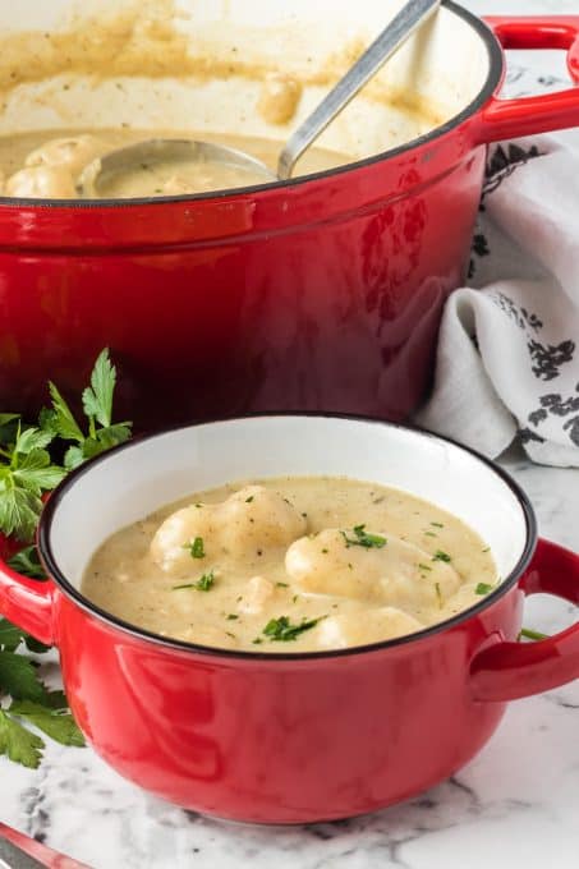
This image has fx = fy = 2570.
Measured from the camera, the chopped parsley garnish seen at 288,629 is 67.5 cm away.
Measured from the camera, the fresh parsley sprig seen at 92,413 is 78.7 cm away.
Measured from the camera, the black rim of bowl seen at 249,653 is 64.0 cm away.
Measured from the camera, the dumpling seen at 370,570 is 69.1 cm away.
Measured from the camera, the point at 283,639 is 67.2 cm away.
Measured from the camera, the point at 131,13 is 103.6 cm away.
